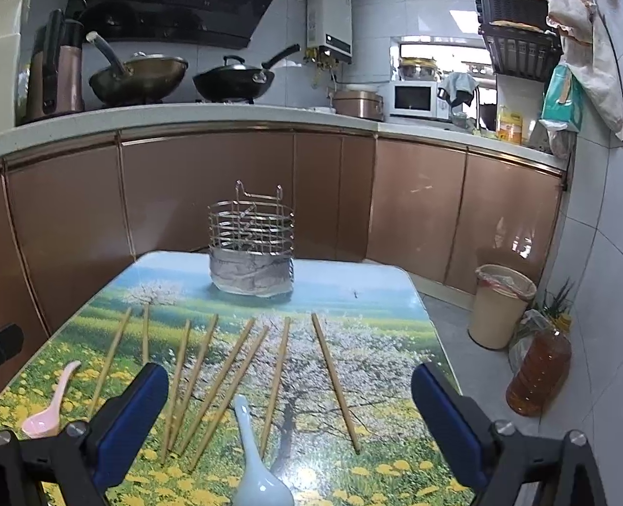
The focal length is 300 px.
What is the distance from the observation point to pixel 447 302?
135.6 centimetres

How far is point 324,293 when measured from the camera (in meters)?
0.518

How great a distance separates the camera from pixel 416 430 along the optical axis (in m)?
0.260

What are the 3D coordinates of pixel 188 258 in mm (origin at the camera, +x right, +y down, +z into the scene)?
(-266, 10, 618)

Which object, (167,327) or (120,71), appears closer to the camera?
(167,327)

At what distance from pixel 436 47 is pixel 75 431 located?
2.213 m

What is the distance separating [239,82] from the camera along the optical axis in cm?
92.4

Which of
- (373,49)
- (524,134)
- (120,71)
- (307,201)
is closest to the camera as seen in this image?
(120,71)

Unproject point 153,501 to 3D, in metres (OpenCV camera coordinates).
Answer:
(-0.131, 0.209, 0.163)

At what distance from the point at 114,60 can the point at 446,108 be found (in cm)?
164.2

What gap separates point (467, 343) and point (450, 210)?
1.868 feet

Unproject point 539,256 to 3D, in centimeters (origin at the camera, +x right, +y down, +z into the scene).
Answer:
(96.8, -0.7, 101.3)

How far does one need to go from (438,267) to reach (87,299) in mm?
1368

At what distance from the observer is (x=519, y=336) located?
93.9cm

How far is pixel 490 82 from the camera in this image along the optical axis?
1399 millimetres

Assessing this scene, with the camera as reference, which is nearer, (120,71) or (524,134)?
(120,71)

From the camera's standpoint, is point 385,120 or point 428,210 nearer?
point 428,210

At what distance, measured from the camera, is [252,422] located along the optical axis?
0.867ft

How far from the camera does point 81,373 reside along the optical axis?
11.07 inches

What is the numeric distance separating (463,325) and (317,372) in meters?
1.094

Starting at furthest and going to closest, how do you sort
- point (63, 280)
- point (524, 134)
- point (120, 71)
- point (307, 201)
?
point (524, 134), point (307, 201), point (120, 71), point (63, 280)

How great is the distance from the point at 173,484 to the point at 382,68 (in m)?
2.157

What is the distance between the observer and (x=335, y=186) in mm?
1187
